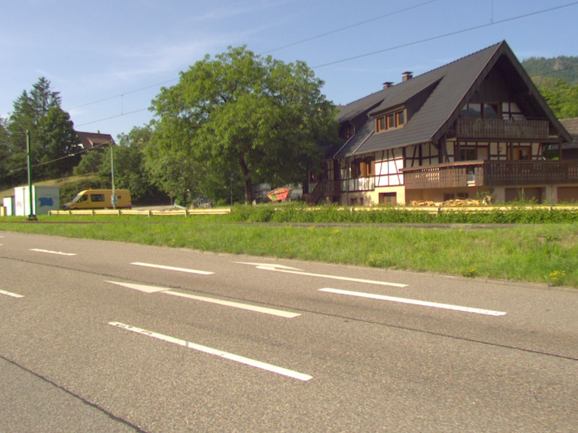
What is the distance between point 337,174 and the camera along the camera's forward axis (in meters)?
39.2

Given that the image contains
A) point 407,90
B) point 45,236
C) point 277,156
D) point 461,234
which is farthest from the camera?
point 277,156

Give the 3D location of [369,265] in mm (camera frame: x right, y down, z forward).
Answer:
(1559, 923, 9797)

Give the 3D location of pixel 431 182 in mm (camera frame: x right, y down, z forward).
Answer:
(7833, -1818, 27681)

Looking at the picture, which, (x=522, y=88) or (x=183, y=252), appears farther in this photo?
(x=522, y=88)

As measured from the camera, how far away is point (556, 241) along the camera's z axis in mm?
9430

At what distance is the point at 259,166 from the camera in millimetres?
36013

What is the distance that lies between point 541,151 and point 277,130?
1671 centimetres

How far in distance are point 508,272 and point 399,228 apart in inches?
137

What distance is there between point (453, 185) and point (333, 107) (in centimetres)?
1376

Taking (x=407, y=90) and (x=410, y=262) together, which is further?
(x=407, y=90)

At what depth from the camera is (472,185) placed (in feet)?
87.2

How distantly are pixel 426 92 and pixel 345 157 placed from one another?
801cm

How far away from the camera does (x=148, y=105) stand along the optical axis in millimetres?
37881

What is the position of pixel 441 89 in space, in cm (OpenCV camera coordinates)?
(918, -744, 3009)

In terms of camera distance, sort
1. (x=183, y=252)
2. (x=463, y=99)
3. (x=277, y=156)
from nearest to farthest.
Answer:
(x=183, y=252) → (x=463, y=99) → (x=277, y=156)

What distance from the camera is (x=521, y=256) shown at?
8.96m

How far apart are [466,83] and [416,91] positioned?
4.15m

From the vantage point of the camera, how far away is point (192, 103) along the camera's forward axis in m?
34.5

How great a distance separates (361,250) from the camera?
10900 millimetres

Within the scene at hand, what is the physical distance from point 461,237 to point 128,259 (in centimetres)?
720

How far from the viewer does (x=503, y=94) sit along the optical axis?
30450 mm

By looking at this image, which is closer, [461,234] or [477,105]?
[461,234]
